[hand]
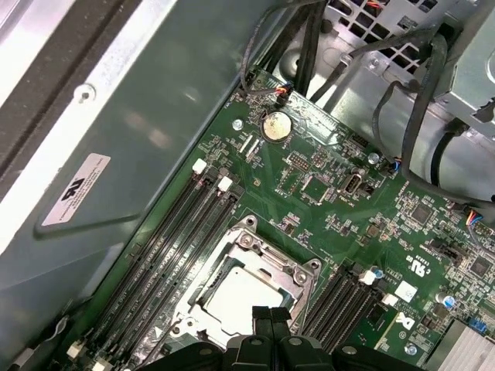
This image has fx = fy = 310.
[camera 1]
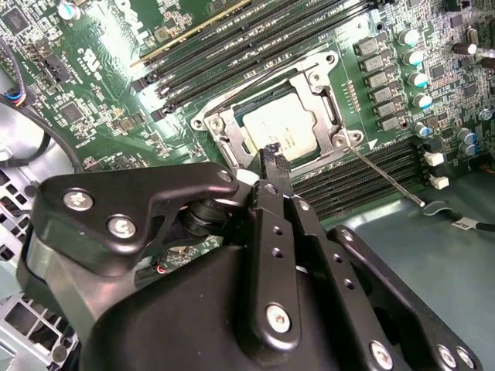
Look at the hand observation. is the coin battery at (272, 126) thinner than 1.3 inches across Yes.
